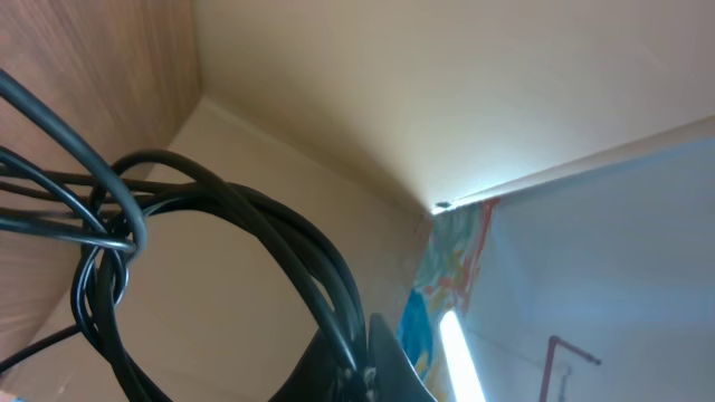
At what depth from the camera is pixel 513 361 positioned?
255.3cm

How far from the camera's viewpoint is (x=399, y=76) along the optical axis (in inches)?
24.56

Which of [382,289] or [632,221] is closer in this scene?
[382,289]

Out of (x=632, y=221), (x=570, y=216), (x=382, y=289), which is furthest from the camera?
(x=570, y=216)

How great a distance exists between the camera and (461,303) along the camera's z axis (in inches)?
111.34

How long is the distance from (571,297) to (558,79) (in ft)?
7.74

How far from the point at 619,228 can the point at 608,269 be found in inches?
10.83

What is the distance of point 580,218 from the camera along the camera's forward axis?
8.241ft

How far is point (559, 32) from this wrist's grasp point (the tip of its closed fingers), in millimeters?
498

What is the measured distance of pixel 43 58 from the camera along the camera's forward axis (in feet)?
1.31

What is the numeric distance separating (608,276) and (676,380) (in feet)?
2.01

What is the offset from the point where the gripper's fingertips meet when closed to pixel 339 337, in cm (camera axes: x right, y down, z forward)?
(-0.3, -0.6, -2.3)

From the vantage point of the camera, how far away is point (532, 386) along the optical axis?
94.37 inches

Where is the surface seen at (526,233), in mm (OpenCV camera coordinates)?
(1308, 247, 2803)

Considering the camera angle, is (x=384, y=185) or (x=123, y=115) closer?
(x=123, y=115)

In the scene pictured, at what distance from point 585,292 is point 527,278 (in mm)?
401

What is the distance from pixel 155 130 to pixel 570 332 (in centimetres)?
260.6

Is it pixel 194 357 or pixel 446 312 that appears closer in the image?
pixel 194 357

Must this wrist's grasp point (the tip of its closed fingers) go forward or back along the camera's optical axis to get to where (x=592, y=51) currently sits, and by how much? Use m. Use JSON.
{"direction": "forward", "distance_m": 0.358}

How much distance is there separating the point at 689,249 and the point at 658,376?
0.73 meters

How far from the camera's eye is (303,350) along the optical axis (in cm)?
93.0

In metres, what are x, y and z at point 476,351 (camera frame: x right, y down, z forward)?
(0.887, 1.119, 2.704)

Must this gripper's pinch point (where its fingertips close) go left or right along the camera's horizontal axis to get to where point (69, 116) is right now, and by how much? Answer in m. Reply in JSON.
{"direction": "left", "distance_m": 0.397}

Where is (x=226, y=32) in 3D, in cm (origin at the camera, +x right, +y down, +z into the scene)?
(-25.4, -32.5, 69.1)

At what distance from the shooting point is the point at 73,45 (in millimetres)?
431

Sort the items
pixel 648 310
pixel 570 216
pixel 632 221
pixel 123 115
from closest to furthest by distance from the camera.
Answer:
pixel 123 115 → pixel 648 310 → pixel 632 221 → pixel 570 216

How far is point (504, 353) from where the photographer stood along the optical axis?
2.62 m
